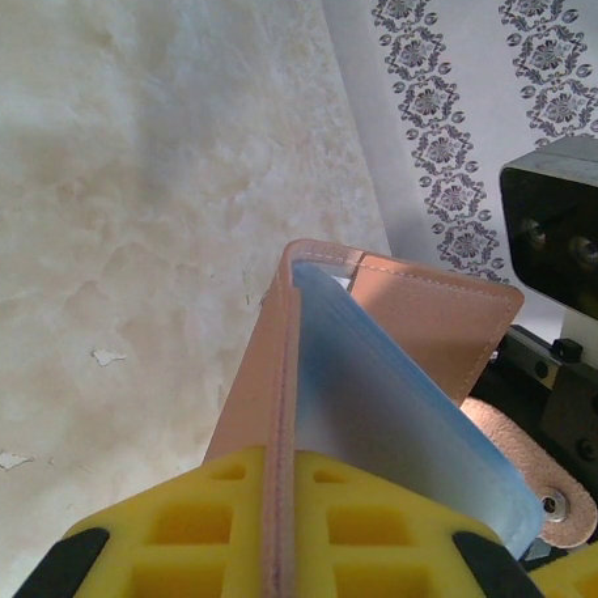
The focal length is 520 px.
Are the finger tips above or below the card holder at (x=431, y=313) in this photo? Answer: The finger tips appear below the card holder at (x=431, y=313) in the photo.
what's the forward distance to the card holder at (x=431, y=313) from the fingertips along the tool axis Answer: 0.077 m or so.
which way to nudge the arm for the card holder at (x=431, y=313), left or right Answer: Pretty sure it's right.
